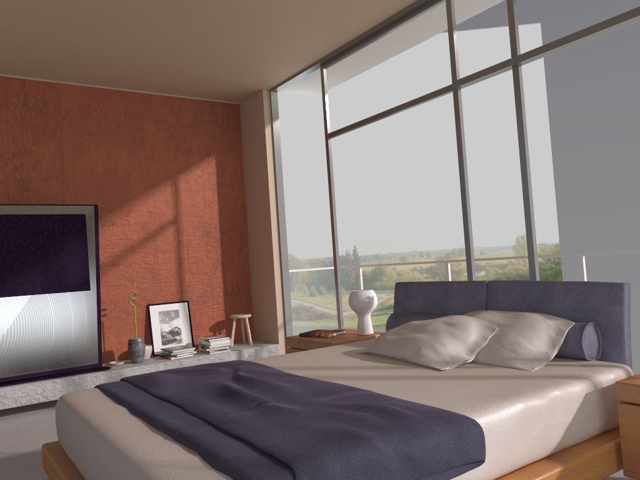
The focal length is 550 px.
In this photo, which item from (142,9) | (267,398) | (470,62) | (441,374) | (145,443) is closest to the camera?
(145,443)

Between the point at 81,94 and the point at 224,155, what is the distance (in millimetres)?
1661

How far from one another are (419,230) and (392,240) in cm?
117

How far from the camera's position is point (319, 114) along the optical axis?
23.4 metres

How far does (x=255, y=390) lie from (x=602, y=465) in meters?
1.46

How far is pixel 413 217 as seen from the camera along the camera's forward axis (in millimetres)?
22893

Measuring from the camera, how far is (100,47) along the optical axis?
4879 mm

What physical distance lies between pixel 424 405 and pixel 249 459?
0.77 metres

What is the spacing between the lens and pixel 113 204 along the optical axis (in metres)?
5.84

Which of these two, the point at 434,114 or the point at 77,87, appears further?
the point at 434,114

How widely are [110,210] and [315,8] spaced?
3004 mm

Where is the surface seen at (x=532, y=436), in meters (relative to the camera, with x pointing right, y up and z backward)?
(0.81, -0.75, -2.11)

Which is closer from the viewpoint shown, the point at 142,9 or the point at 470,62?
the point at 142,9

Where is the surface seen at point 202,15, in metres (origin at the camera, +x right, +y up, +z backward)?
(-0.94, 1.78, -4.40)

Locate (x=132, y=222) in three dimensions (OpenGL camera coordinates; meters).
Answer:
(-2.01, 0.18, -5.94)

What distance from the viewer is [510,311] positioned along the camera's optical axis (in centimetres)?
310

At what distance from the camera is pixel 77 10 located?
4169 mm

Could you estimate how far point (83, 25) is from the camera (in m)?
4.43

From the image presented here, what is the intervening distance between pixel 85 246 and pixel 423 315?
132 inches

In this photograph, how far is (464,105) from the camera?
22891mm

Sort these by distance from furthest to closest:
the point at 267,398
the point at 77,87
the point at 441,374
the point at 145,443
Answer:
the point at 77,87, the point at 441,374, the point at 267,398, the point at 145,443

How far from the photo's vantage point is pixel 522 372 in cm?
256

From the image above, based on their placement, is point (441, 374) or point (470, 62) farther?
point (470, 62)
